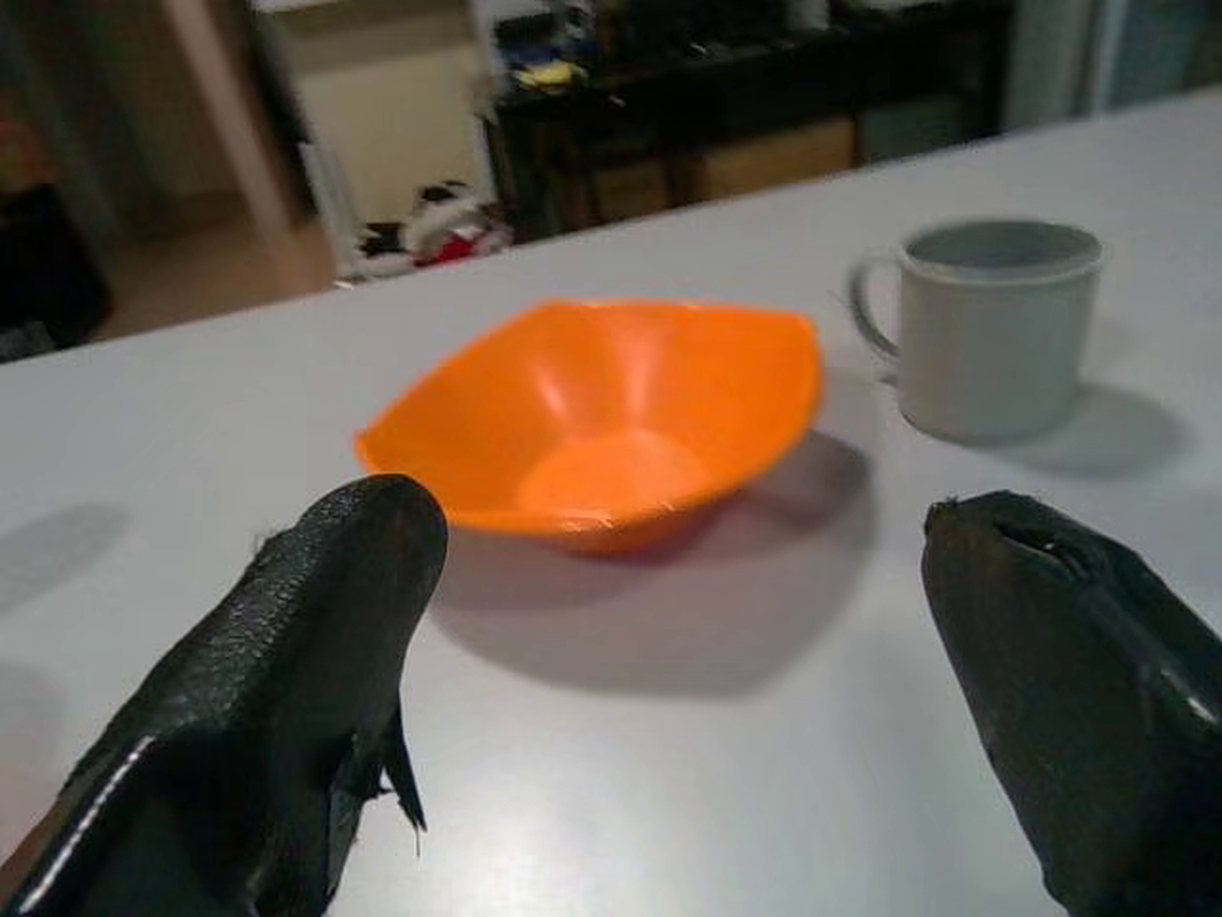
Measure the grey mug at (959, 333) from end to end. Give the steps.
Physical span ≈ 10.6 cm
Edge pixels: (862, 333), (1089, 333)
Span in pixels = 1089 - 862 = 227 px
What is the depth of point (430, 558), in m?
0.099
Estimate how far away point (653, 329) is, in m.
0.396
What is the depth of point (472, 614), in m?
0.307
